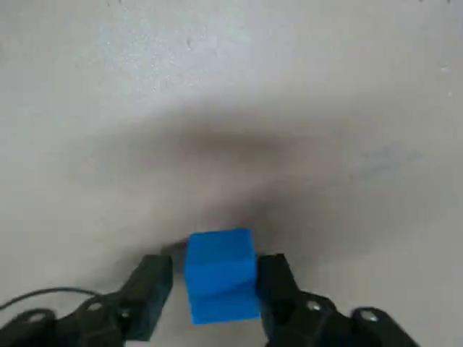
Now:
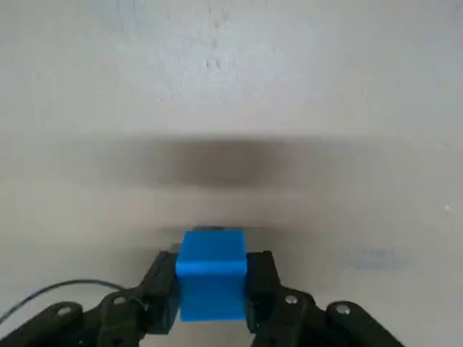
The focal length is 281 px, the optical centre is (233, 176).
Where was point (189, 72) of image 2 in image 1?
[90, 16]
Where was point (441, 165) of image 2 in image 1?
[420, 19]
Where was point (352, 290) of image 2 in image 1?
[368, 203]
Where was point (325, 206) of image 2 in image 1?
[302, 117]
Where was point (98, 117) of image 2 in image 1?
[16, 106]
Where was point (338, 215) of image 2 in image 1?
[321, 122]
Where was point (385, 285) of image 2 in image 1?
[402, 184]
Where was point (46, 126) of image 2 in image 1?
out of view
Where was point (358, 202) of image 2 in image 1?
[338, 100]
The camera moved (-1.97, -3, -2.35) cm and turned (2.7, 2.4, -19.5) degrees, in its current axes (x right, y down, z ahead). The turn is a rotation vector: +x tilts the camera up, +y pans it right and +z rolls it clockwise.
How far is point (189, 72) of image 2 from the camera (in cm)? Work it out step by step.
Same point in image 1: (90, 16)
Lens distortion: small
With the camera's turn undone = (90, 16) rotated by (-2.7, -2.4, 19.5) degrees = (139, -9)
Shift in y = -9 - 72 = -81 px
Pixels from centre = -9 - 176 = -185 px
Depth = (focal length · move down - pixels from centre · move ahead) / shift = (281 · (-3) - (-185) · (-2.35)) / (-81) = (-843 - 434.75) / (-81) = -1277.75 / (-81) = 15.8 cm
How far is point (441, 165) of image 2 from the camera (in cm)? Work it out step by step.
Same point in image 1: (420, 19)
Lens distortion: small
With the camera's turn undone = (420, 19) rotated by (-2.7, -2.4, 19.5) degrees = (437, 105)
Shift in y = 105 - 165 = -60 px
Pixels from centre = 105 - 176 = -71 px
Depth = (focal length · move down - pixels from centre · move ahead) / shift = (281 · (-3) - (-71) · (-2.35)) / (-60) = (-843 - 166.85) / (-60) = -1009.85 / (-60) = 16.8 cm
